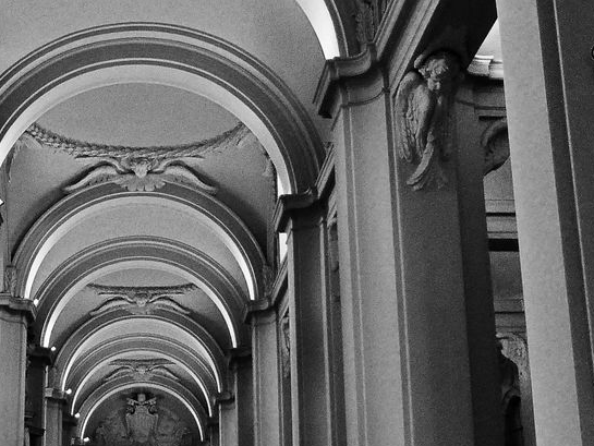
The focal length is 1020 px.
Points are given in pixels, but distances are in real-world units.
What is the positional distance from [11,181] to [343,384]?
9122 millimetres

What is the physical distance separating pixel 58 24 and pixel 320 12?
4.19 metres

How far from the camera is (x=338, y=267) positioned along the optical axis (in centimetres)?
1224

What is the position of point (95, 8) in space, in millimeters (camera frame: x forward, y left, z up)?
(13515, 2661, 2824)

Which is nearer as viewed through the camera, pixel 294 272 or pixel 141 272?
pixel 294 272

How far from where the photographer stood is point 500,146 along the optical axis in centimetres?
1294

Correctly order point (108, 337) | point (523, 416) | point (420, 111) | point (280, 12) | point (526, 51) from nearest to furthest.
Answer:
point (526, 51), point (420, 111), point (280, 12), point (523, 416), point (108, 337)

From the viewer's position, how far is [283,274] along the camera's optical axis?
1610 centimetres

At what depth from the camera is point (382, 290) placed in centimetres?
912

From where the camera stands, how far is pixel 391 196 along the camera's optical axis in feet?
30.4

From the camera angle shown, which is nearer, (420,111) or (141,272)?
(420,111)

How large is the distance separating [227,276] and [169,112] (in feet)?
18.4

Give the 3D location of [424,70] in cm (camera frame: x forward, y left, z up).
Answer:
(897, -105, 126)

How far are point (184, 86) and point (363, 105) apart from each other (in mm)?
5127

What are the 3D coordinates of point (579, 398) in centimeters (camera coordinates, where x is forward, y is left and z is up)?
(445, -118, -75)

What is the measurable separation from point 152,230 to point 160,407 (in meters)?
17.1

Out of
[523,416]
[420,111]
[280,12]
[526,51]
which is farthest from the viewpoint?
[523,416]

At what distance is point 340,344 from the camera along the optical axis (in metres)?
11.5

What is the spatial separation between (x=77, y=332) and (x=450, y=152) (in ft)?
63.2

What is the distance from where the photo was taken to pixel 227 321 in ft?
77.0

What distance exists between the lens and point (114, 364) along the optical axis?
109 ft

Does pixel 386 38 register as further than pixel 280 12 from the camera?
No

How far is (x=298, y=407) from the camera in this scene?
12308mm
